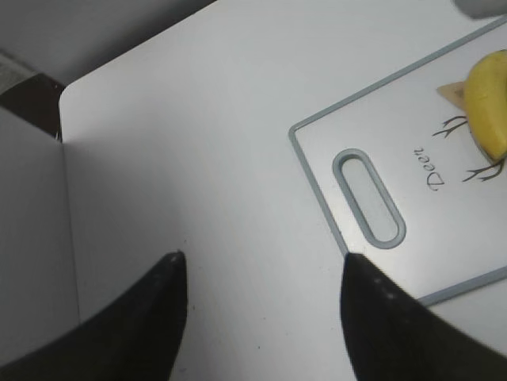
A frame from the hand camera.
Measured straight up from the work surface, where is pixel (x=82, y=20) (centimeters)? 5.7cm.
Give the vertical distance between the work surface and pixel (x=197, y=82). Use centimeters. 0.0cm.
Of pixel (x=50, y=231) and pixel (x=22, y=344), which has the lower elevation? Pixel (x=50, y=231).
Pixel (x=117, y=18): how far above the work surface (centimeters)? 3.0cm.
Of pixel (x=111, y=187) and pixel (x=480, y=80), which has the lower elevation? Pixel (x=111, y=187).
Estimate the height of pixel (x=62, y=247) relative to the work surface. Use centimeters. 1.9cm.
